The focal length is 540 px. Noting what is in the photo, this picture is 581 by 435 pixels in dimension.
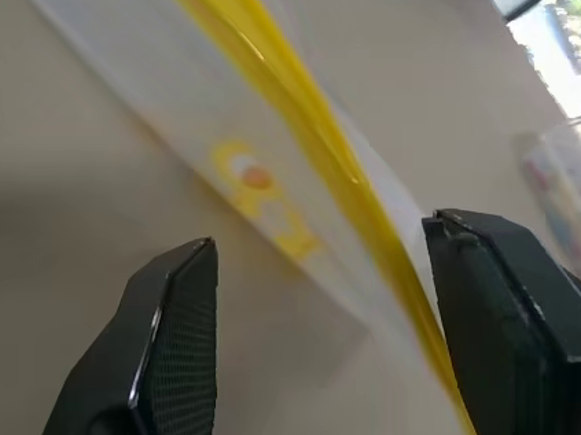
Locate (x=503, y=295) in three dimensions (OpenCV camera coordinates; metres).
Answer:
(0.027, 0.010, 0.070)

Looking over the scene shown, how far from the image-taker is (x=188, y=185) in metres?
0.141

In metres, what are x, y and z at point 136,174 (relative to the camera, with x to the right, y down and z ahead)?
(-0.038, -0.011, 0.132)

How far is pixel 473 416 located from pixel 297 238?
8.4cm

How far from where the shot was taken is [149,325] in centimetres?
7.1

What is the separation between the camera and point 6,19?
12.4 centimetres

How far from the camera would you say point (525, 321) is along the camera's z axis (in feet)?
0.215

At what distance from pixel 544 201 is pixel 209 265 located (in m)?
0.289

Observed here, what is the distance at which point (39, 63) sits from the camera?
0.125 metres

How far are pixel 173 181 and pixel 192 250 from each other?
0.047 metres

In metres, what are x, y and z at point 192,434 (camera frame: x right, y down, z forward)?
(-0.014, 0.030, 0.077)

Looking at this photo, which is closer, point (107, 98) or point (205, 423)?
point (205, 423)

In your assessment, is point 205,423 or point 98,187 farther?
point 98,187

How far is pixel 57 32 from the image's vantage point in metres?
0.131

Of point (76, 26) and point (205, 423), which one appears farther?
point (76, 26)

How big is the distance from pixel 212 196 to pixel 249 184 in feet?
0.040

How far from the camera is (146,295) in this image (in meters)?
0.077

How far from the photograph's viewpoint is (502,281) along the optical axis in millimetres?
71

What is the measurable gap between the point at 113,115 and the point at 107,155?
1.2cm

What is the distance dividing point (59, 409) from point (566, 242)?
0.329 metres

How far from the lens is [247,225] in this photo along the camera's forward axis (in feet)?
0.487
